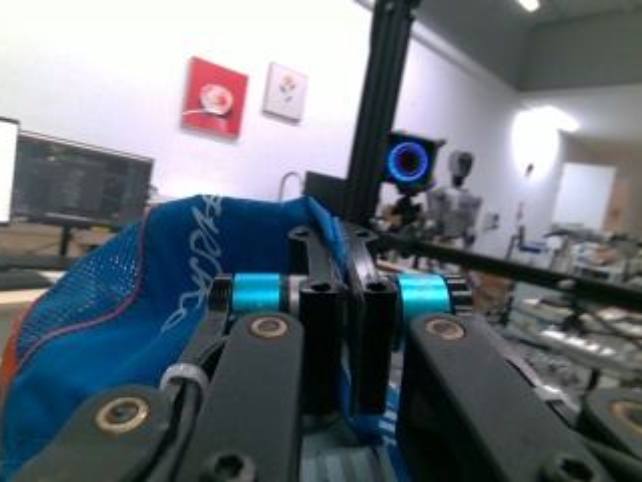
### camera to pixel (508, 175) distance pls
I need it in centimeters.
577.8 centimeters

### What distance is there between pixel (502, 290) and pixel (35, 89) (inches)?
188.5 inches

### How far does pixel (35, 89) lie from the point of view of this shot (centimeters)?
241.9 centimeters

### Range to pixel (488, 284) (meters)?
5.103 meters

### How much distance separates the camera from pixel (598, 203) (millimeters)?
5516 millimeters

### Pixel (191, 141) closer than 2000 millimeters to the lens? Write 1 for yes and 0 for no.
0

